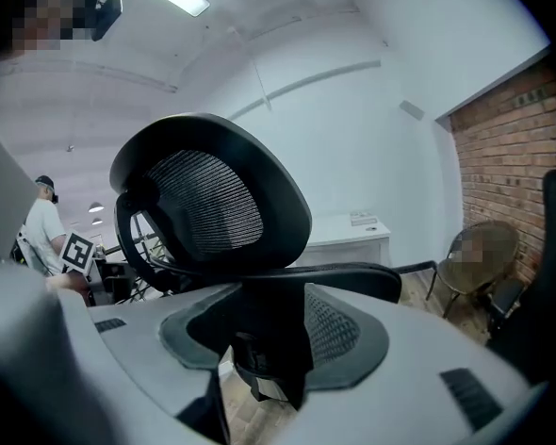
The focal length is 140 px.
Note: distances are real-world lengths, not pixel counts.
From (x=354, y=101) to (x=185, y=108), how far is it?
2.430m

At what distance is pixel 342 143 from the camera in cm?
114.2

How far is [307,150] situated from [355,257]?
105.0 centimetres

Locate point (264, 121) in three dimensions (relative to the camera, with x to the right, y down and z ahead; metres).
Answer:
(-0.144, -1.108, 1.338)

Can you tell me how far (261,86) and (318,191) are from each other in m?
1.358

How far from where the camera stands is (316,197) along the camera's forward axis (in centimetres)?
138.3

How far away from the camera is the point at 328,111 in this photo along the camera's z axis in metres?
1.091

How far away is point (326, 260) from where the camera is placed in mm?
886

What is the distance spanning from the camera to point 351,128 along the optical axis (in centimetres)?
106.8

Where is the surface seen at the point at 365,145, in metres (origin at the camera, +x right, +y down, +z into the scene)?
(0.796, -0.685, 1.073)

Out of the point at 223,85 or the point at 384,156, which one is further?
the point at 223,85

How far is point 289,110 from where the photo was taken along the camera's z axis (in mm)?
1212

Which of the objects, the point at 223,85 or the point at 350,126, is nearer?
the point at 350,126

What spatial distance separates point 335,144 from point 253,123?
0.948 metres

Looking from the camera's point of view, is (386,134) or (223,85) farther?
(223,85)

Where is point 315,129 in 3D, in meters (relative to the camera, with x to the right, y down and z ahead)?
(0.365, -0.889, 1.191)

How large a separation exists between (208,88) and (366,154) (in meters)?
2.221

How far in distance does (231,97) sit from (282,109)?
2.411ft

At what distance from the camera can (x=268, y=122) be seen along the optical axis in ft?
4.354

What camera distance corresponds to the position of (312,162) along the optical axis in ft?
4.258

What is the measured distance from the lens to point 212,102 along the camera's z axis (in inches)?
57.00
